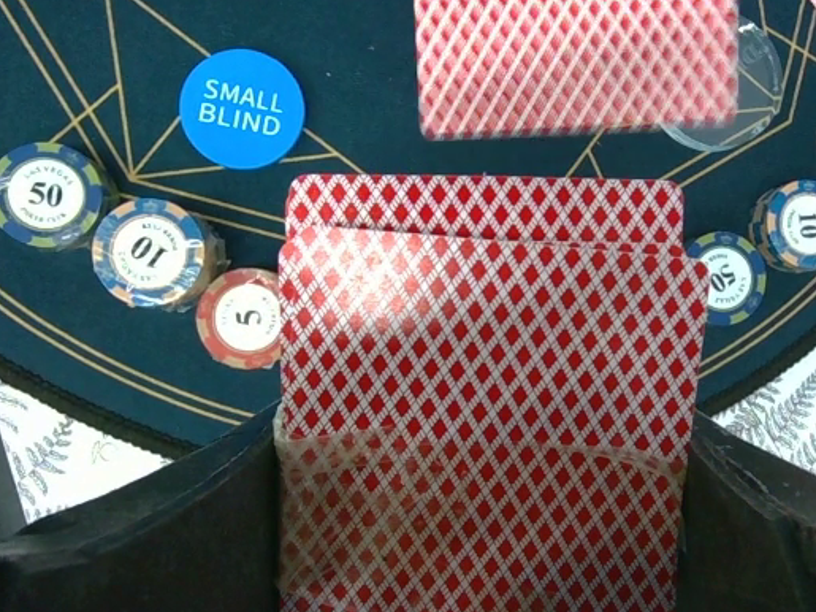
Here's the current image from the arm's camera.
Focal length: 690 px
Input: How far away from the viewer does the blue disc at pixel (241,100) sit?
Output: 0.283 m
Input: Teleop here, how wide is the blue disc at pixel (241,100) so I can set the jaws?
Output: 0.050 m
